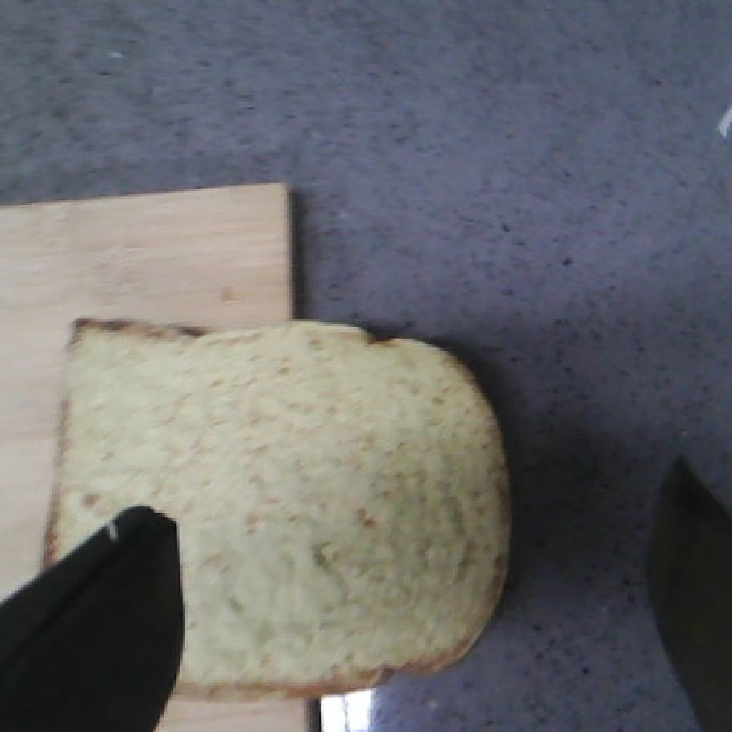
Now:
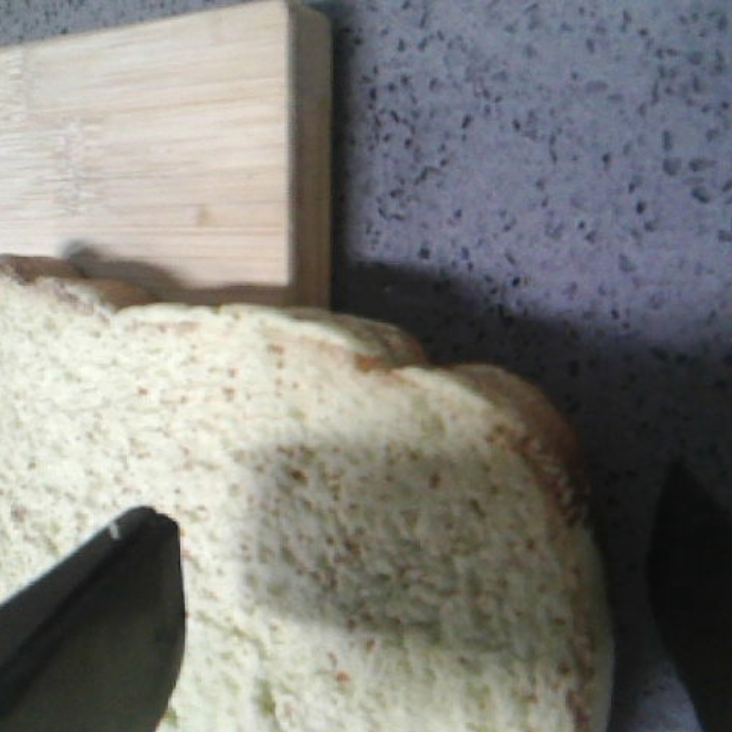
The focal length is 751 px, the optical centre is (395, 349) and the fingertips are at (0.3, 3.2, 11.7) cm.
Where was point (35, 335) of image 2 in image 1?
[120, 363]
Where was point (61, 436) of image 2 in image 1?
[140, 428]
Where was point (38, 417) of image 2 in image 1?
[118, 420]
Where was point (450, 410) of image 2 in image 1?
[419, 355]
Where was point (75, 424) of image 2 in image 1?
[154, 417]
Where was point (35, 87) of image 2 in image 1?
[81, 226]
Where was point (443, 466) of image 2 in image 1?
[419, 383]
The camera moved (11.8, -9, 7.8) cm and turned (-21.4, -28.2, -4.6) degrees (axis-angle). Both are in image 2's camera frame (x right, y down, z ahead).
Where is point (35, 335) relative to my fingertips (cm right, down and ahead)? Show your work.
Match in image 1: (120, 363)
Lens distortion: small
With the camera's turn undone = (120, 363) rotated by (21.4, 28.2, 4.6) degrees = (512, 64)
Parallax in x = 512 - 35 = 477 px
Pixels from centre = 512 - 395 = 117 px
Depth = (focal length * move right - pixels from centre * move ahead) / parallax = (751 * 11.8 - 117 * 7.8) / 477 = (8861.8 - 912.6) / 477 = 7949.2 / 477 = 16.7 cm
Right of the camera = (x - centre x) * depth / focal length = (35 - 395) * 16.7 / 751 = -8.0 cm
Down from the camera = (y - centre y) * depth / focal length = (335 - 349) * 16.7 / 751 = -0.3 cm
Offset = (right, down, depth) - fingertips = (-8.0, -0.3, 16.7) - (0.3, 3.2, 11.7) = (-8.3, -3.5, 5.0) cm
Would the fingertips close on that exact spot? no
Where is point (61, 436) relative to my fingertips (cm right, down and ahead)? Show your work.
Match in image 1: (140, 428)
Lens distortion: small
With the camera's turn undone = (140, 428) rotated by (21.4, 28.2, 4.6) degrees = (528, 133)
Parallax in x = 528 - 61 = 467 px
Pixels from centre = 528 - 395 = 133 px
Depth = (focal length * move right - pixels from centre * move ahead) / parallax = (751 * 11.8 - 133 * 7.8) / 467 = (8861.8 - 1037.4) / 467 = 7824.4 / 467 = 16.8 cm
Right of the camera = (x - centre x) * depth / focal length = (61 - 395) * 16.8 / 751 = -7.5 cm
Down from the camera = (y - centre y) * depth / focal length = (436 - 349) * 16.8 / 751 = 1.9 cm
Offset = (right, down, depth) - fingertips = (-7.5, 1.9, 16.8) - (0.3, 3.2, 11.7) = (-7.8, -1.3, 5.1) cm
Would the fingertips close on that exact spot? no
